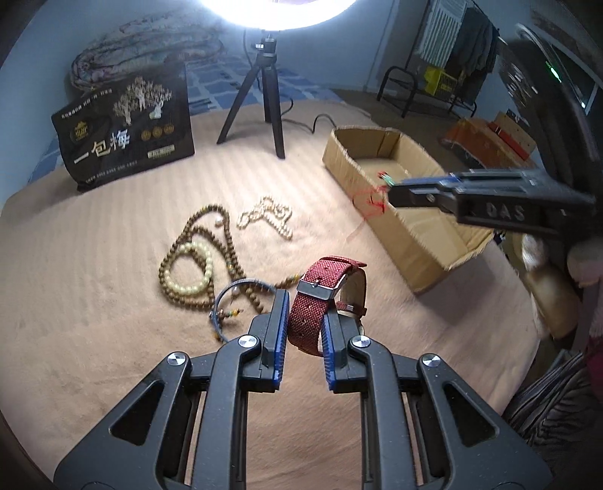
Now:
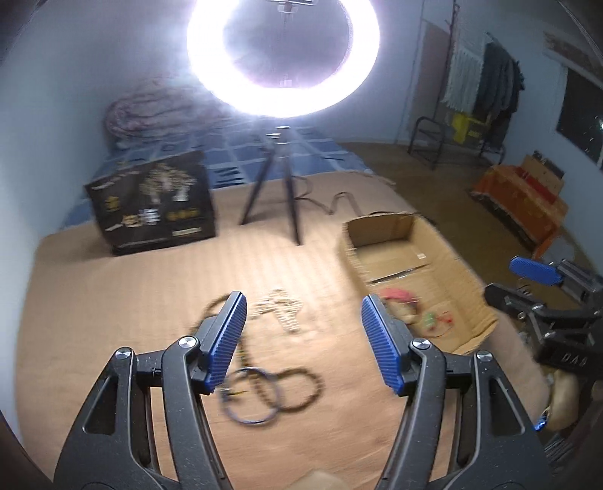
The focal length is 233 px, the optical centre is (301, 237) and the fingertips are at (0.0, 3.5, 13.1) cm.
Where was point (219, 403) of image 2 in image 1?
[212, 331]
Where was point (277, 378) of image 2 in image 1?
[276, 291]
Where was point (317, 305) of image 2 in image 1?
[311, 211]
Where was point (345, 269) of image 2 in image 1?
[334, 179]
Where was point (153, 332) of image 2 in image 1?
[126, 259]
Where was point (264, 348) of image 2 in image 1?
[258, 257]
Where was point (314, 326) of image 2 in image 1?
[311, 231]
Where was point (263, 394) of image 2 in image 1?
[261, 311]
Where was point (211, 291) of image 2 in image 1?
[192, 205]
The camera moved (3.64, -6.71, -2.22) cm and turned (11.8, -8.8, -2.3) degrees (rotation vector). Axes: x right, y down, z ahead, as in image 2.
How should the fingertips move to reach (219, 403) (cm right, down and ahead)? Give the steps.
In image 1: (212, 331)
Lens distortion: too large to triangulate
Estimated depth ~ 20.4 cm
Right of the camera ~ -9.4 cm
Down from the camera ~ 18.9 cm
From the fingertips = (right, down, depth) - fingertips = (-9.4, 18.9, 20.4) - (0.0, 3.5, 13.1) = (-9.4, 15.4, 7.3) cm
Between the fingers? no
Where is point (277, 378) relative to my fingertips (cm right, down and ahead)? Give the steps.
In image 1: (276, 291)
Lens distortion: too large to triangulate
Estimated depth ~ 23.7 cm
Right of the camera ~ -2.9 cm
Down from the camera ~ 16.6 cm
From the fingertips = (right, down, depth) - fingertips = (-2.9, 16.6, 23.7) - (0.0, 3.5, 13.1) = (-2.9, 13.1, 10.6) cm
Between the fingers? no
